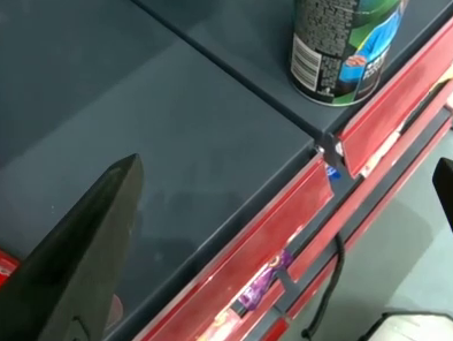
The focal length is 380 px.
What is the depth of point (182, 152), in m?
0.25
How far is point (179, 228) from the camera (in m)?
0.23
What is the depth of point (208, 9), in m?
0.31
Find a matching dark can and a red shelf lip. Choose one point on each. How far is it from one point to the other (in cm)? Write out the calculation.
Matching dark can: at (351, 2), depth: about 19.6 cm
Red shelf lip: at (371, 126), depth: about 27.7 cm
Offset in the image plane: about 6.1 cm
Depth offset = 27.7 - 19.6 = 8.1 cm
Distance = sqrt(offset in the image plane^2 + depth offset^2) = sqrt(6.1^2 + 8.1^2) = 10.1 cm
